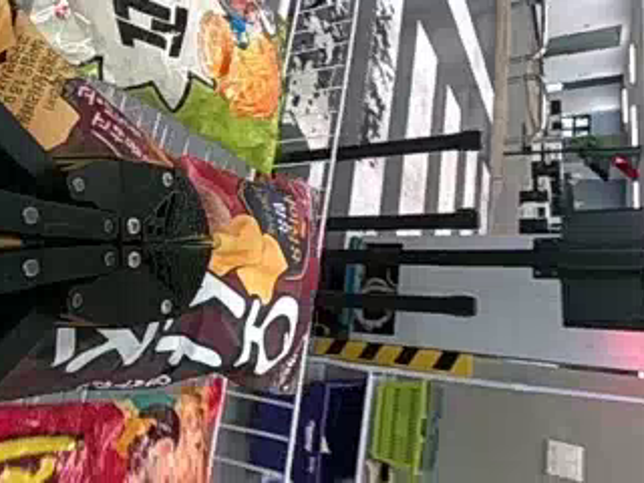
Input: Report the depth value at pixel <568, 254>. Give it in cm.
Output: ~107.8 centimeters
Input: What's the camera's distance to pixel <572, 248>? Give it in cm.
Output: ~110.3 centimeters
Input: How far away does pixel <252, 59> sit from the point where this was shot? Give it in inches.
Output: ~13.6 inches
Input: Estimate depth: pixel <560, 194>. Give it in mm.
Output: ~8451 millimeters
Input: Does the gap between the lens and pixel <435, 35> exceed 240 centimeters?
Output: yes
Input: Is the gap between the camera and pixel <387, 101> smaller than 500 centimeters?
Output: yes
